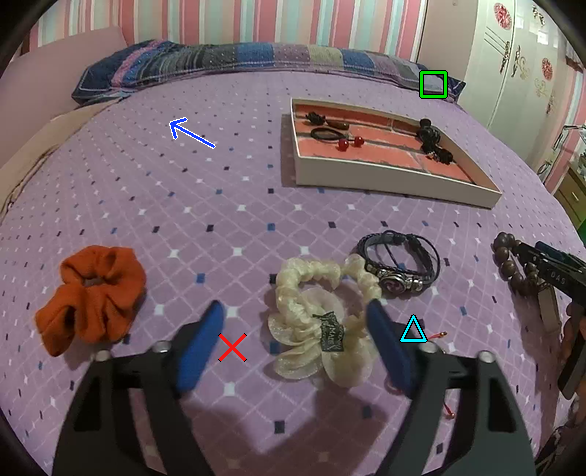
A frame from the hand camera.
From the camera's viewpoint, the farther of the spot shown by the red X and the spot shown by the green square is the spot shown by the green square.
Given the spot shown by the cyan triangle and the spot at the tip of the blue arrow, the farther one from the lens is the spot at the tip of the blue arrow.
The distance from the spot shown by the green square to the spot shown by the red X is 152.1 cm.
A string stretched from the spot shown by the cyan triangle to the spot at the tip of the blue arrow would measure 49.8 cm.
